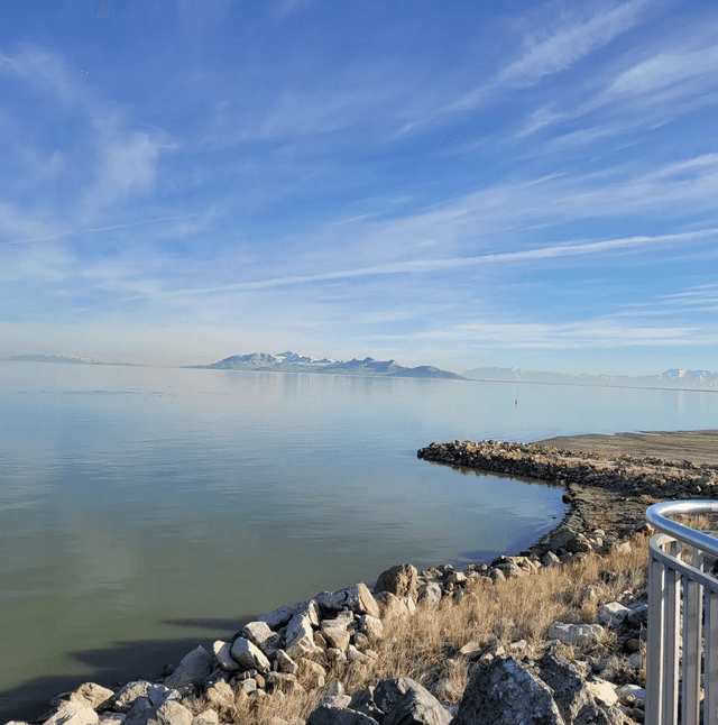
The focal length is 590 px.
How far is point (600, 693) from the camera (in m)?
5.562
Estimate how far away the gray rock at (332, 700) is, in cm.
598.0
